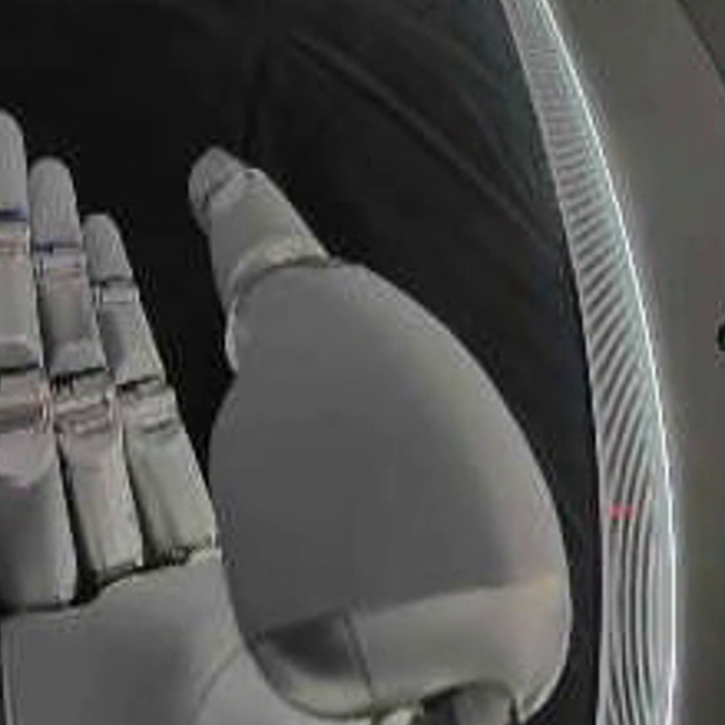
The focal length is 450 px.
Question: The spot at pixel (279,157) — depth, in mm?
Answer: ~865 millimetres

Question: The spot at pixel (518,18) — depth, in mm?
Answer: ~2325 millimetres

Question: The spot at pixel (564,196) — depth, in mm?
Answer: ~1930 millimetres

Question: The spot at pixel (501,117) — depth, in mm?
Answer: ~1749 millimetres

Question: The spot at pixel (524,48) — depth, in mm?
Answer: ~2258 millimetres

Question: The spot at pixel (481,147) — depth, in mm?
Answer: ~1521 millimetres

